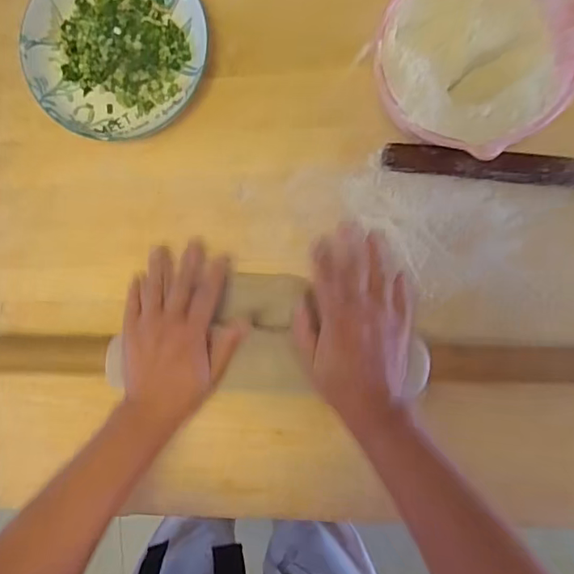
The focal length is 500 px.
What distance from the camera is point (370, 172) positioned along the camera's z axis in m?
0.512

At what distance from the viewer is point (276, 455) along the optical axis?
49.8cm

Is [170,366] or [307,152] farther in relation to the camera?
[307,152]

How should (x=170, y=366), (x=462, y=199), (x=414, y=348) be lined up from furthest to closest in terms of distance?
1. (x=462, y=199)
2. (x=414, y=348)
3. (x=170, y=366)

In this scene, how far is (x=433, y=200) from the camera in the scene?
51.9cm

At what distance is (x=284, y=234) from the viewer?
0.505 meters

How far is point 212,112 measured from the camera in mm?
491

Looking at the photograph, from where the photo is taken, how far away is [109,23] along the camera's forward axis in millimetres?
456

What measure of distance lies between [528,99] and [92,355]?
452 mm

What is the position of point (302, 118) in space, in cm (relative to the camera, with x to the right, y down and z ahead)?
(1.0, -16.4, 50.4)

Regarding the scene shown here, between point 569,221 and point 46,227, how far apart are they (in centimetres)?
50.3

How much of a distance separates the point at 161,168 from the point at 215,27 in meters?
0.145

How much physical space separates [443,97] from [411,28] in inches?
2.53

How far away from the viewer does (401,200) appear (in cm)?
51.6

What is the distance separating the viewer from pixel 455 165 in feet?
1.632

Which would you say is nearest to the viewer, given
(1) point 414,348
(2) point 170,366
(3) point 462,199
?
(2) point 170,366

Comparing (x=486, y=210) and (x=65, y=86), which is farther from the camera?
(x=486, y=210)

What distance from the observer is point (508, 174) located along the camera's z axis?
0.504 meters

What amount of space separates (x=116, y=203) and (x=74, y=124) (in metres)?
0.085

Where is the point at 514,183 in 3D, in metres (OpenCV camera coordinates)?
(0.200, -0.094, 0.512)

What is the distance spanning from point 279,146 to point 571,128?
0.290m

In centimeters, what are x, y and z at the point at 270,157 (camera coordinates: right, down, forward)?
(-2.1, -12.8, 50.2)

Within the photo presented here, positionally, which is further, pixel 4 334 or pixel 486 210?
pixel 486 210
